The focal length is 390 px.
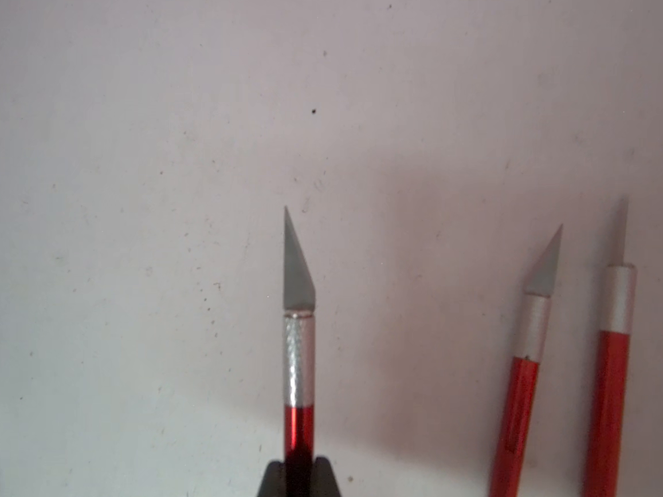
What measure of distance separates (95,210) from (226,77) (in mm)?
83

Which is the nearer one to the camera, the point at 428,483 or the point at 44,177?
the point at 428,483

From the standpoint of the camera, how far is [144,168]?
17.1 centimetres

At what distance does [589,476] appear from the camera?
0.125 metres

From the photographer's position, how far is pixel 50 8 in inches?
7.72

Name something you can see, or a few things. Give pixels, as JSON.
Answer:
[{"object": "bare-bladed carving knife", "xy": [299, 358]}]

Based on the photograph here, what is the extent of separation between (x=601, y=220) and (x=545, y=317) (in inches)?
1.50

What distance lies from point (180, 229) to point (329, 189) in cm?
6.6

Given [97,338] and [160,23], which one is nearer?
[97,338]

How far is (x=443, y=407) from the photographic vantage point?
5.38 inches

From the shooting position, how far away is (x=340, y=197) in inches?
6.14

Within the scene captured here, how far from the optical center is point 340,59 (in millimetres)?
167

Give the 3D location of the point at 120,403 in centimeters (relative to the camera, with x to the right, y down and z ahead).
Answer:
(-8.9, 6.0, 15.2)

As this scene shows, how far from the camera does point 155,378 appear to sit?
0.152 m

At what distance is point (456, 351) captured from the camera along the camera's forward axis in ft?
0.458

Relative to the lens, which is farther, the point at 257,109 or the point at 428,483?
the point at 257,109

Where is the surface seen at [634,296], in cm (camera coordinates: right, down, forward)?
(9.9, 1.5, 13.5)

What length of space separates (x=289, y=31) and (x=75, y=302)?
0.148 meters
